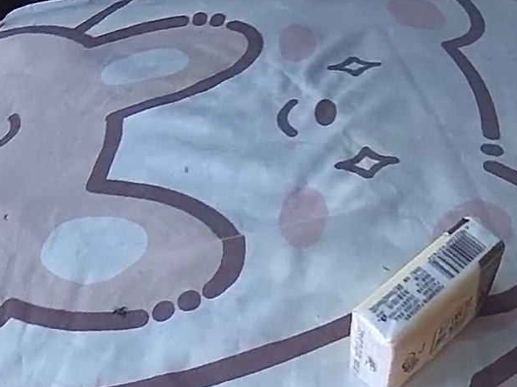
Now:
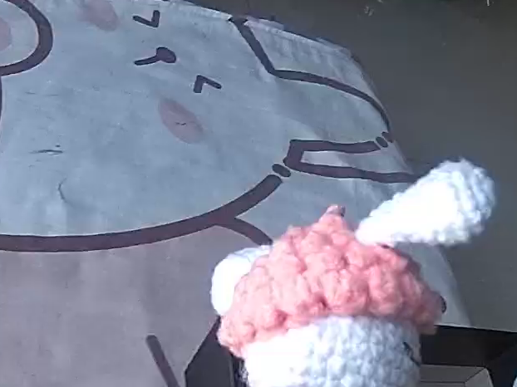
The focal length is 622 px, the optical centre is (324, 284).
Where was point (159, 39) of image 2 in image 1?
out of view
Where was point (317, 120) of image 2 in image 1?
out of view
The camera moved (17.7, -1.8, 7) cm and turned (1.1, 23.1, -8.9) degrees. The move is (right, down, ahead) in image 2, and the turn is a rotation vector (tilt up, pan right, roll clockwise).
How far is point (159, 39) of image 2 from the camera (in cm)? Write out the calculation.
Same point in image 1: out of view, so can't triangulate
Estimated depth ≈ 46.9 cm
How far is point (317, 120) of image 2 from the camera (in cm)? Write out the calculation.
Same point in image 1: out of view, so can't triangulate
Estimated depth ≈ 50.3 cm
